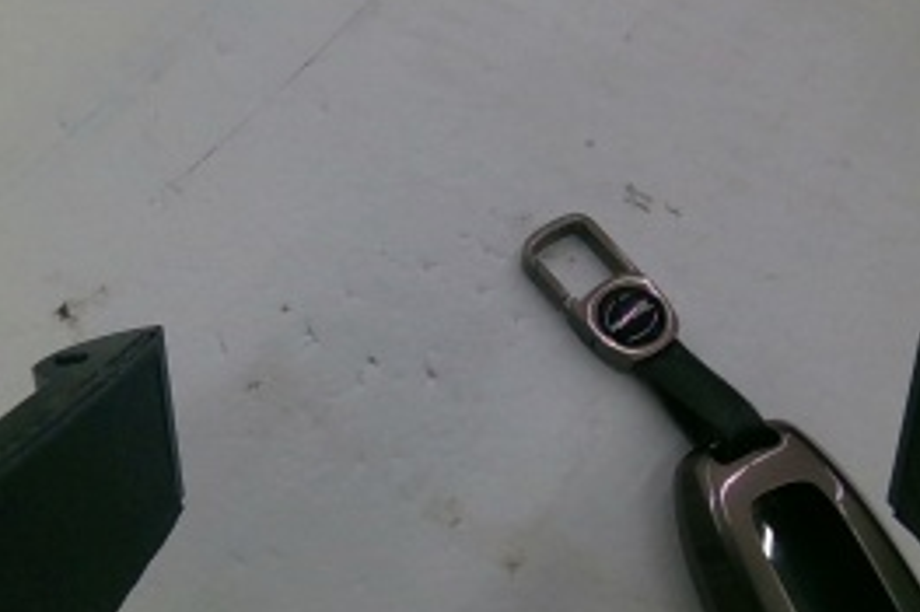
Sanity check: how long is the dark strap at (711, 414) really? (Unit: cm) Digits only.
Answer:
2.8
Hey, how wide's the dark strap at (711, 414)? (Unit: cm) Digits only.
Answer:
1.3
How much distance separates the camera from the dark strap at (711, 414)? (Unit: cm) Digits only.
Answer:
16.2
